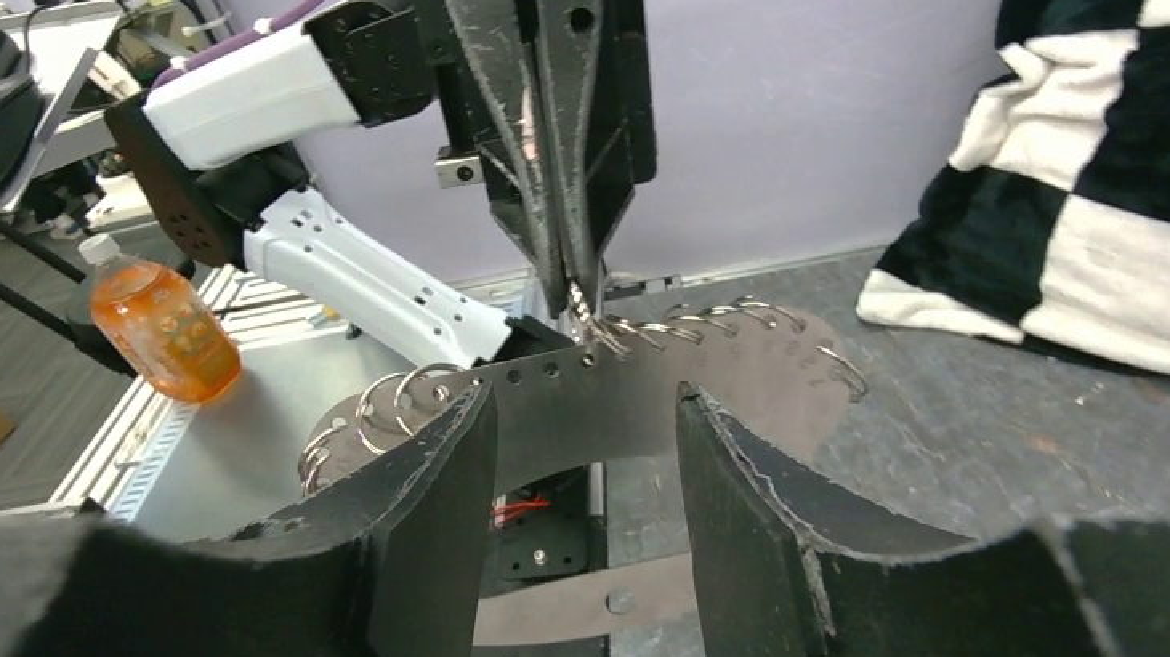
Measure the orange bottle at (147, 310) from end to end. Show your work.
Actual size ≈ 20.4 cm
Edge pixels: (87, 243), (223, 394)
Size in the image = √((223 - 87)² + (394 - 243)²) = 203 px
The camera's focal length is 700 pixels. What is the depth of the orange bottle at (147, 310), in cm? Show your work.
Depth = focal length · actual size / size in the image = 700 · 20.4 / 203 = 70.3 cm
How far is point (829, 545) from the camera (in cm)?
6.6
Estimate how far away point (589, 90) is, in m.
0.191
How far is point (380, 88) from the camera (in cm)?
33.8
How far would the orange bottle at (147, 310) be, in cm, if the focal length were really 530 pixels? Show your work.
Depth = focal length · actual size / size in the image = 530 · 20.4 / 203 = 53.3 cm
